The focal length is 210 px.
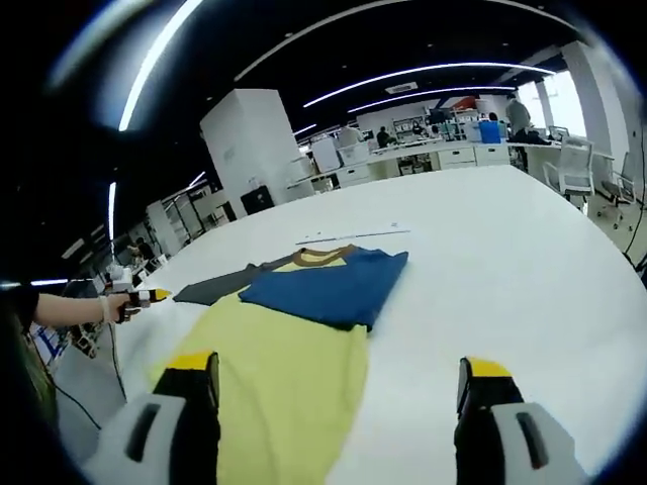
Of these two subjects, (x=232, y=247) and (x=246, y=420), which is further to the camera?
(x=232, y=247)

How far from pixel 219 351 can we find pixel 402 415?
262 millimetres

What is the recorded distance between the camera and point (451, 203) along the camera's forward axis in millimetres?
471

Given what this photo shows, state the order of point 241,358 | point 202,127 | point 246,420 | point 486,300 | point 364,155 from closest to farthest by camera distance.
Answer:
1. point 246,420
2. point 486,300
3. point 241,358
4. point 364,155
5. point 202,127

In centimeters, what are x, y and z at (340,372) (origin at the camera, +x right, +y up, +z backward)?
(0.5, -11.2, -18.8)

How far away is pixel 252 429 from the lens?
0.15 metres

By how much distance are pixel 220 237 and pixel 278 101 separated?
2.97 metres

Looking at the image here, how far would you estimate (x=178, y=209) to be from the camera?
4.82 meters

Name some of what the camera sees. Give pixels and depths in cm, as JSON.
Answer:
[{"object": "white table", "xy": [505, 262], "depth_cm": 23.1}, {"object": "dark strip", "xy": [216, 286], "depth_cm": 49.0}, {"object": "thin white strip", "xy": [354, 236], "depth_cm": 47.6}, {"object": "yellow garment", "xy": [292, 384], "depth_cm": 19.0}, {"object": "large white pillar", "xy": [253, 141], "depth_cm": 239.7}]

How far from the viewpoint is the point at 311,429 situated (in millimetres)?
140

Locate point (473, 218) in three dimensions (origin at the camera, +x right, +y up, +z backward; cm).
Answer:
(28.4, 8.1, -36.9)

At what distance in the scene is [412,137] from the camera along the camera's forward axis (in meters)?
4.83

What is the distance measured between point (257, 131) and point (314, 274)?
291.3 centimetres

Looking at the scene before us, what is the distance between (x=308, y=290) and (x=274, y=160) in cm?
290.3

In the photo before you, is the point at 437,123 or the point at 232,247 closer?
the point at 232,247

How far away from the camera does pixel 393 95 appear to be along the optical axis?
15.176ft

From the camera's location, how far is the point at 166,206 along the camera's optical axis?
4.48 metres

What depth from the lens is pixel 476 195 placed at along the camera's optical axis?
46.8cm
